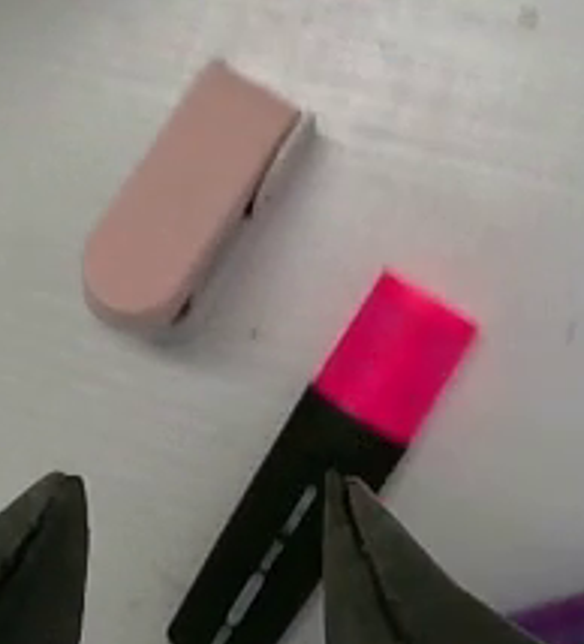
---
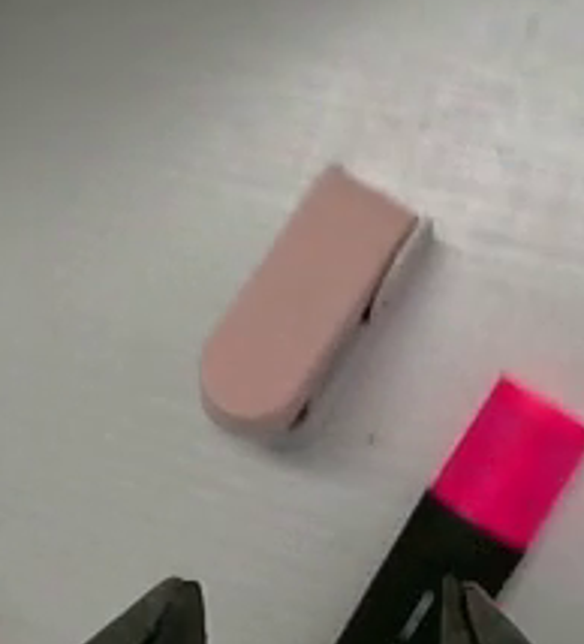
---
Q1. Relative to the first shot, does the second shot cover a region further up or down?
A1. up

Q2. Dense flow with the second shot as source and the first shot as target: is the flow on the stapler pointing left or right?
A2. left

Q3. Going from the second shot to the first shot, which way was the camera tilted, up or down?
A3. down

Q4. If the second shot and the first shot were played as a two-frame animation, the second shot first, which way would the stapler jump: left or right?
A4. left

